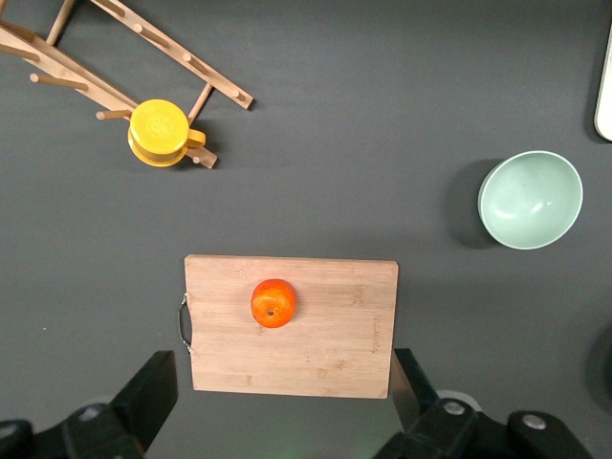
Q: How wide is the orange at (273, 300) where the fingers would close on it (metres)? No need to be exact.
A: That'd be about 0.06 metres.
